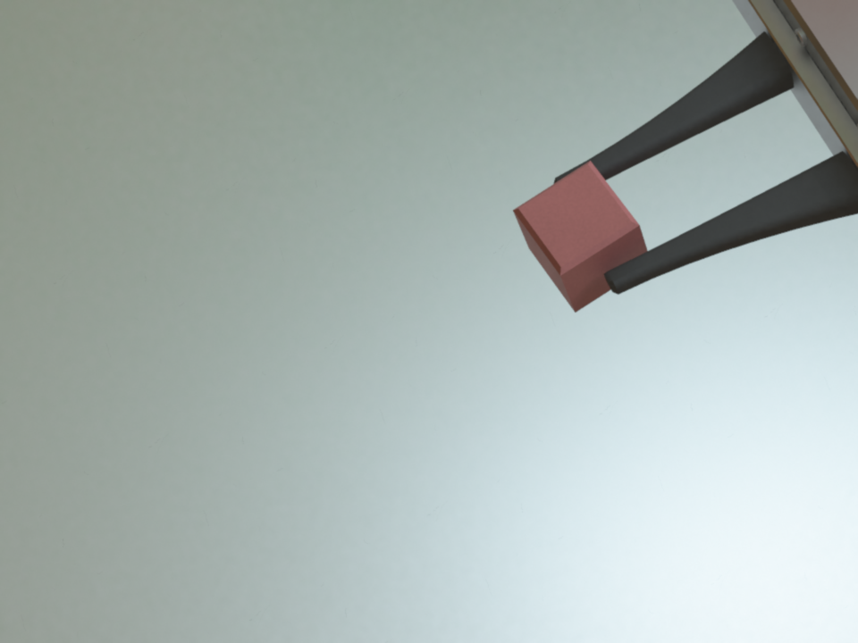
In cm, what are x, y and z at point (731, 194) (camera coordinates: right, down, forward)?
(25.1, -10.6, 166.1)

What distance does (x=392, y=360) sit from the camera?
5.274 ft

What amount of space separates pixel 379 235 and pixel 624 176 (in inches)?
8.27

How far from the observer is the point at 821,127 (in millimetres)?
536

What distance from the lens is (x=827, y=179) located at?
52.2cm

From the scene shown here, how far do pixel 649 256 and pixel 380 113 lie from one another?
1.17m

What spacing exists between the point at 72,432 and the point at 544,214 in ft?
3.63

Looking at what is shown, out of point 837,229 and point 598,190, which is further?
point 837,229

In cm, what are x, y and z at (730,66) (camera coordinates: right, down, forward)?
(8.2, -6.9, 54.4)

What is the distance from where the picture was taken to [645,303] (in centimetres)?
162.8

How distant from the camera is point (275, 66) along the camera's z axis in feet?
5.54

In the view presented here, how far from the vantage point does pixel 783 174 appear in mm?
1667

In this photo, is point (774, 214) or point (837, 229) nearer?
point (774, 214)

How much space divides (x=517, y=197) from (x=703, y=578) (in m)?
0.35

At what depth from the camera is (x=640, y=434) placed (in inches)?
62.68

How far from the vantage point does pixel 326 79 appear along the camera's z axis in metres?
1.69

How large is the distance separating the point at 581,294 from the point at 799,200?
0.06 m

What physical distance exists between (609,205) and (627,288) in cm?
2.3

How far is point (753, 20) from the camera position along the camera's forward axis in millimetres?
553

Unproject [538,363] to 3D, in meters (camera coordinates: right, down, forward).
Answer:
(0.088, 0.033, 1.609)
